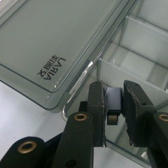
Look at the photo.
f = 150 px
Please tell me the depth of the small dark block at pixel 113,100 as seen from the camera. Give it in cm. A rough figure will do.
9 cm
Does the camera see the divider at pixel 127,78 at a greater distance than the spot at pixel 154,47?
no
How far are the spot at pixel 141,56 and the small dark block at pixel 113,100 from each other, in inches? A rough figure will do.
4 in
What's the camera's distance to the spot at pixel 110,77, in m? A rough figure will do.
0.13 m
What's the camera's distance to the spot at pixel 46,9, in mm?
187 mm
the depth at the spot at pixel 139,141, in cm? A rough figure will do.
8 cm
